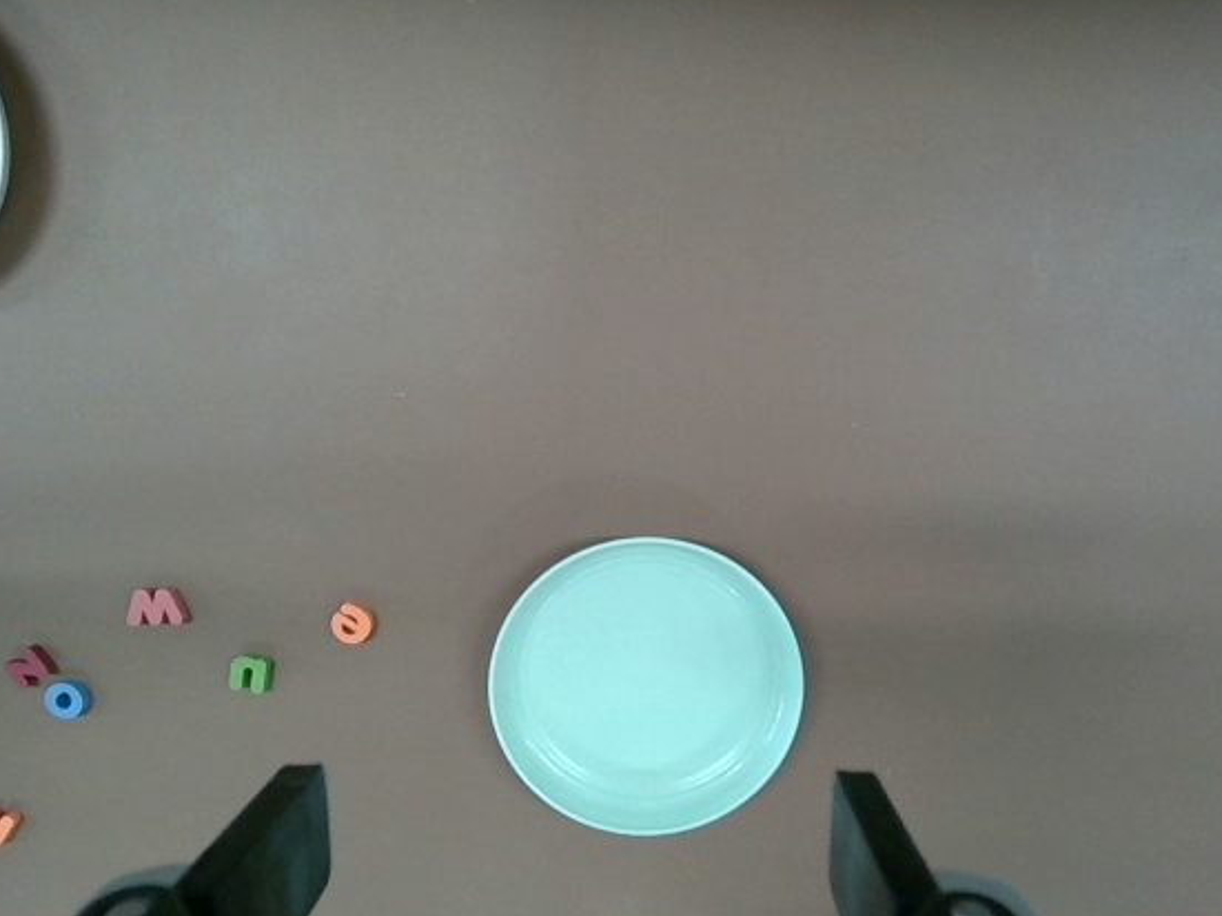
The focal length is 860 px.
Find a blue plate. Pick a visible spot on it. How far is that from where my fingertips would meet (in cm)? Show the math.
Where the fingertips would meet: pixel (587, 790), depth ≈ 16.4 cm
Blue plate: pixel (646, 662), depth ≈ 55.8 cm
Forward = object depth - fingertip depth = 55.8 - 16.4 = 39.4 cm
Right of the fingertips ≈ 1.2 cm
Down from the fingertips ≈ 6.0 cm
Total distance = √(forward² + right² + down²) = √(39.4² + 1.2² + 6.0²) = 39.9 cm
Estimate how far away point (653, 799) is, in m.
0.569
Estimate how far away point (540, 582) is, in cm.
53.1
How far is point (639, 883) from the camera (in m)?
0.589
